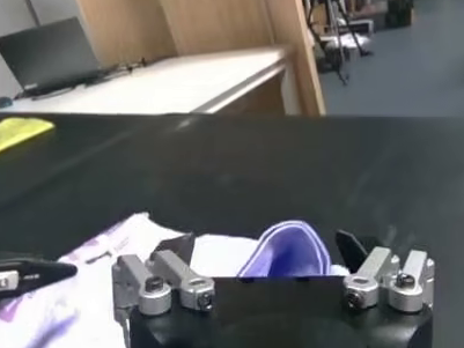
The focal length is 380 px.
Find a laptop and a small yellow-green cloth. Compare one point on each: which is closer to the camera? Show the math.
Laptop: pixel (46, 53), depth ≈ 158.0 cm
Small yellow-green cloth: pixel (13, 130), depth ≈ 105.9 cm
Depths: 105.9 < 158.0
Closer to the camera: small yellow-green cloth
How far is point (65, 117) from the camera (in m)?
1.087
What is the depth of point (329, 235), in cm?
34.9
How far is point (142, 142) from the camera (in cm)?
70.8
